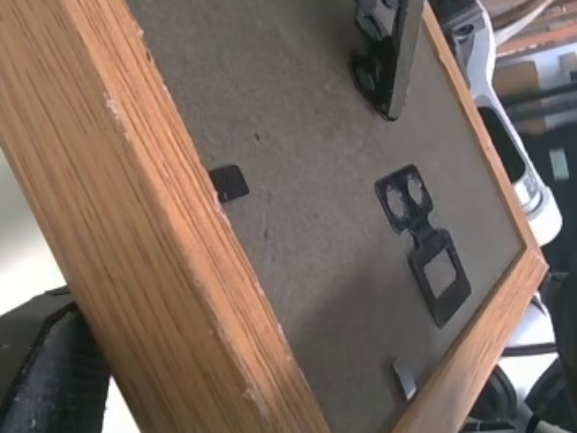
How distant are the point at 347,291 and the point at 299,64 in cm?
5.2

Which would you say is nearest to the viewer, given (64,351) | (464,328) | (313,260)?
(64,351)

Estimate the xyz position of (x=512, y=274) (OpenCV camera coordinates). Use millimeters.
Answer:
(73, 19, 208)

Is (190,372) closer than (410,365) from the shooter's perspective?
Yes

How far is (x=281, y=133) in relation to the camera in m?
0.12

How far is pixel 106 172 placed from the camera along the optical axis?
0.08m

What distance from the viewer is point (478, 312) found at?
0.17 metres

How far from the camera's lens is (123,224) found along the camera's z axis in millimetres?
78

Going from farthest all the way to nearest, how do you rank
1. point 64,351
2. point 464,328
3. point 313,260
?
point 464,328
point 313,260
point 64,351

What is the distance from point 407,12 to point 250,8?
4.4 centimetres

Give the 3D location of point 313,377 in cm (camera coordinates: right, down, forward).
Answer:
(0.4, 2.5, 9.8)

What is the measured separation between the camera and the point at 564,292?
10.0cm

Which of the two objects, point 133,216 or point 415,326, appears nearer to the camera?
point 133,216

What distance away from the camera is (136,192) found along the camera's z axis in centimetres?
7.6

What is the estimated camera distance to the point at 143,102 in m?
0.08

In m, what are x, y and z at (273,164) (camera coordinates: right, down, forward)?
(-0.003, -0.009, 0.112)

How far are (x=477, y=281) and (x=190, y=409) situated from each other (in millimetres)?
120

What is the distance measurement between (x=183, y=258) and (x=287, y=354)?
2.0cm

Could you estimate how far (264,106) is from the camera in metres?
0.12

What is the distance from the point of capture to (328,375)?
10.1 centimetres

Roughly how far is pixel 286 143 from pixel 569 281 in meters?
0.05

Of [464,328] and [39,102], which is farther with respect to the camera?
[464,328]

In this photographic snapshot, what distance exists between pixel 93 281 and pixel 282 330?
29mm
